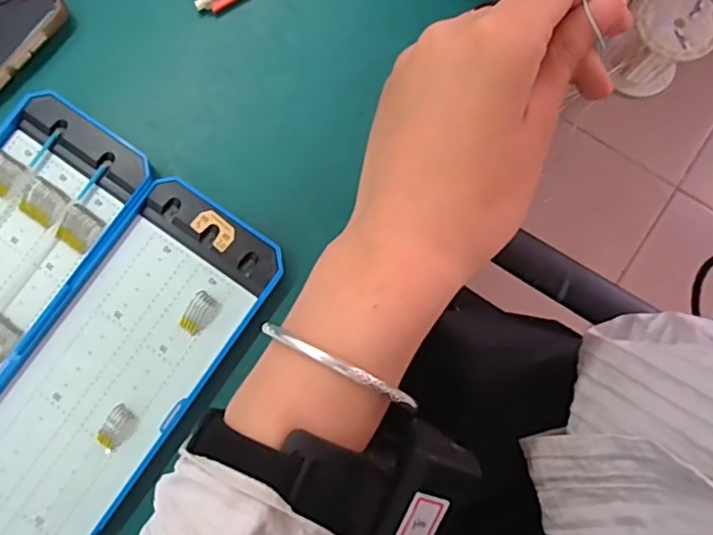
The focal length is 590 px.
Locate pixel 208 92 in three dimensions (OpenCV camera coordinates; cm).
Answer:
(-8.8, -10.4, 33.7)

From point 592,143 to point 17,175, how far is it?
106.6cm

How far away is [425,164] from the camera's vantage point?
8.64 inches

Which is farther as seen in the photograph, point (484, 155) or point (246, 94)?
point (246, 94)

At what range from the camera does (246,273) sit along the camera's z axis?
311 mm

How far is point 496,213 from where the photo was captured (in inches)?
8.89

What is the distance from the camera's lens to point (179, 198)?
1.023ft

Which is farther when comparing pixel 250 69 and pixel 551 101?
pixel 250 69

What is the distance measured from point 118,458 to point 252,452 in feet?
0.400

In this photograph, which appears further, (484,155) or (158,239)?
(158,239)

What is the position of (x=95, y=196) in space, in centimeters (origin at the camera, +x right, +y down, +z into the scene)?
(-14.6, -4.0, 31.3)

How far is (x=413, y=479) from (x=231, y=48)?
10.09 inches

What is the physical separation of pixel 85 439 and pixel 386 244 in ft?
0.633

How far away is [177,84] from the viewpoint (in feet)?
1.098

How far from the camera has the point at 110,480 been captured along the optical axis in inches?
11.42

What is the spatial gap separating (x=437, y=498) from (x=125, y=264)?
19.4 centimetres

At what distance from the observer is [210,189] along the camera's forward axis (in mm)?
323

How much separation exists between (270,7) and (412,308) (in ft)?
0.746

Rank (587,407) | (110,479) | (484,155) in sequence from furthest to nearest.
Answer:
(587,407) > (110,479) > (484,155)

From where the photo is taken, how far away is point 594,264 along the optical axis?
1130mm

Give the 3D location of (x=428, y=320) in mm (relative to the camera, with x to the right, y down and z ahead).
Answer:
(25, 19, 223)

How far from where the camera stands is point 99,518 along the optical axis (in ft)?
0.937

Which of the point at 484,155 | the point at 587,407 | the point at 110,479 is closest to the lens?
the point at 484,155
